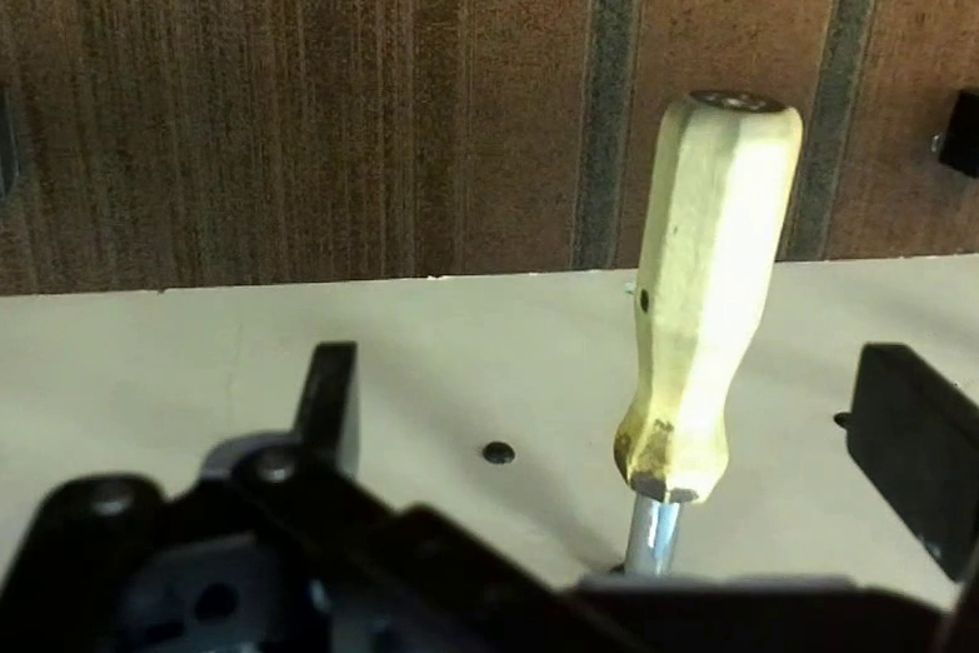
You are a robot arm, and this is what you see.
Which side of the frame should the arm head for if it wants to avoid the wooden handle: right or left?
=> left
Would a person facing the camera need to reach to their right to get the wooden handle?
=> no
